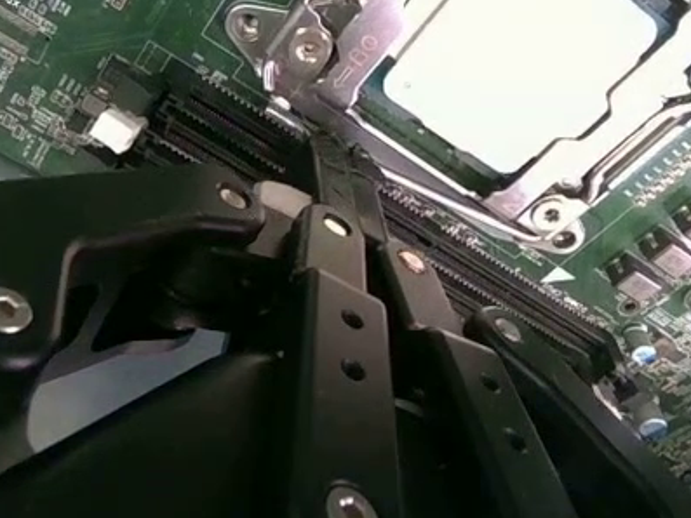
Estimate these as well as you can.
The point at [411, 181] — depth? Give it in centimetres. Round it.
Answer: 16 centimetres
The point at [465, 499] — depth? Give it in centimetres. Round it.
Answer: 8 centimetres
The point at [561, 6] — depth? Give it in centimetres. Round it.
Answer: 13 centimetres
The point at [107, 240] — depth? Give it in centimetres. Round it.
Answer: 9 centimetres
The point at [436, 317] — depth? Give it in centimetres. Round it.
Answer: 11 centimetres
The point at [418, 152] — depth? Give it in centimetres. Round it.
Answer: 16 centimetres
